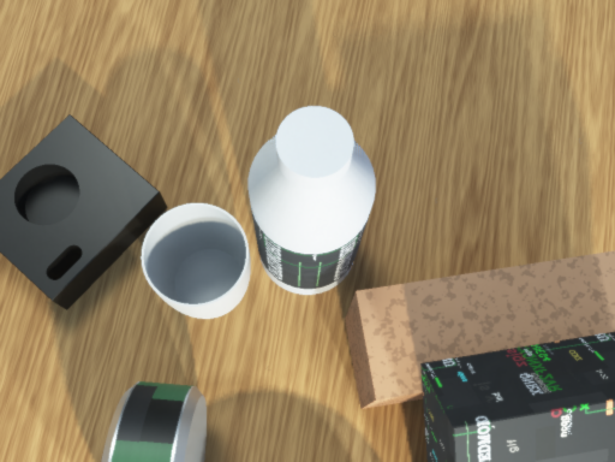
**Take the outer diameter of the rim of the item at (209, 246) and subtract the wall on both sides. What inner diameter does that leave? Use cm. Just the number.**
5

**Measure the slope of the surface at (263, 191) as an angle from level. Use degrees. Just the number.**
63

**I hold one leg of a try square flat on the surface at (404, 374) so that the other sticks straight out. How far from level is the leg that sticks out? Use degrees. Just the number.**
90

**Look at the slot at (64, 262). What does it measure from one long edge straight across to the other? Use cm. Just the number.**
1

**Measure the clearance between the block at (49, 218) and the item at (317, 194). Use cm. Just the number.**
6

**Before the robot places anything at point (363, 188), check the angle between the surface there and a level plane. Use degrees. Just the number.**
63

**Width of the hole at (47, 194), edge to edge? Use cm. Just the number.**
4

